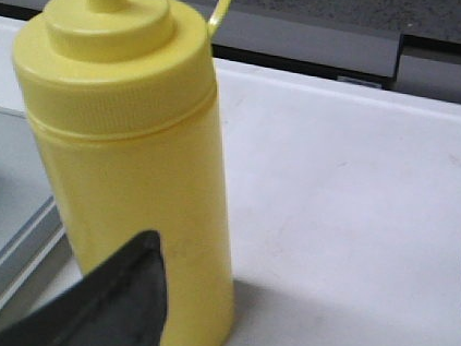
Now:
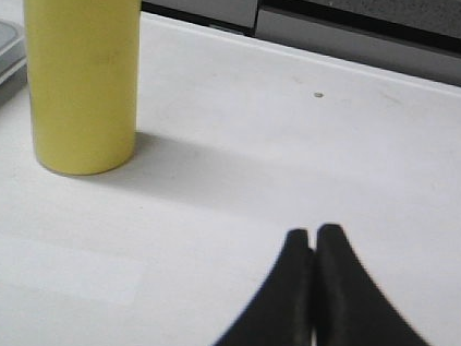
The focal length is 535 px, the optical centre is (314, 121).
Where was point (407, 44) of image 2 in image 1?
out of view
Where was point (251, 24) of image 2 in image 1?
[390, 73]
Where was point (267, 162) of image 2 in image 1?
[421, 333]
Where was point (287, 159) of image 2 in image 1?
[450, 326]
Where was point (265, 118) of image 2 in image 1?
[414, 240]
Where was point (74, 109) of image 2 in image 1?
hidden
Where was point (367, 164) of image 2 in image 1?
out of view
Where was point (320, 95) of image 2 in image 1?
out of view
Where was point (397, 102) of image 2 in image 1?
out of view
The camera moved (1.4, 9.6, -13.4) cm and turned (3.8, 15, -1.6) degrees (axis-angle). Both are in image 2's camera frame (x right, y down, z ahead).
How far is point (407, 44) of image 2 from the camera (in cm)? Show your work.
Match in image 1: out of view, so can't triangulate
Depth by eye ≈ 58.9 cm
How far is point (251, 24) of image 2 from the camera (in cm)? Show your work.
Match in image 1: (390, 73)
Lens distortion: small
With the camera's turn undone = (390, 73) rotated by (-3.8, -15, 1.6) degrees = (250, 109)
Parallax in y = 109 − 24 = 85 px
Pixels from centre = 109 − 121 = -12 px
Depth = (focal length × move down − pixels from centre × move ahead) / parallax = (535 × 9.6 − (-12) × (-13.4)) / 85 = (5136 − 160.8) / 85 = 4975.2 / 85 = 58.5 cm
